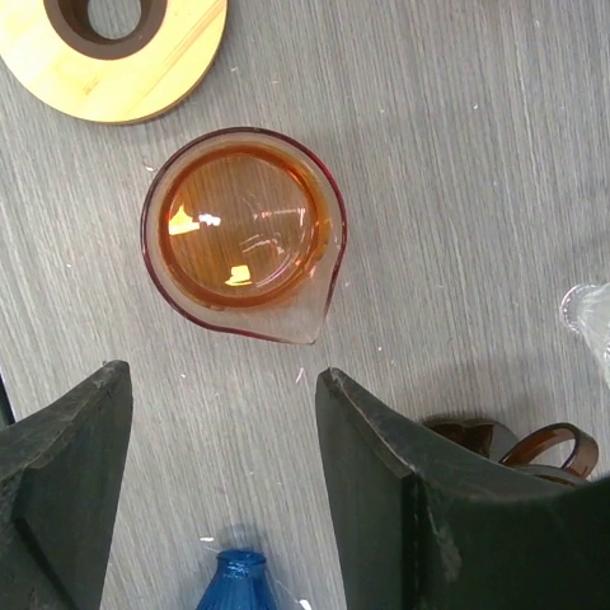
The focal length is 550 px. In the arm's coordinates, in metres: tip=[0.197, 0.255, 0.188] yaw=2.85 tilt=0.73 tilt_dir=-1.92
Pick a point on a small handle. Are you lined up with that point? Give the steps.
Small handle: pixel (559, 432)
Where the gripper would land if lowered straight down: (213, 299)
Error right in the image ≈ 0.182 m
Error up in the image ≈ -0.066 m
Image right, in the arm's axes = (cos(yaw), sin(yaw)) = (cos(2.85), sin(2.85)) = (-0.958, 0.287)
Image up, in the arm's axes = (-sin(yaw), cos(yaw)) = (-0.287, -0.958)
Move = error right · image right + error up · image up = 0.182 · (-0.958, 0.287) + (-0.066) · (-0.287, -0.958) = (-0.155, 0.115) m
Target = tip + move = (0.197, 0.255) + (-0.155, 0.115) = (0.042, 0.370) m
Distance to move = √((-0.155)² + 0.115²) = 0.193 m
Lined up (within 0.02 m)? 0.193 ≥ 0.02, so no
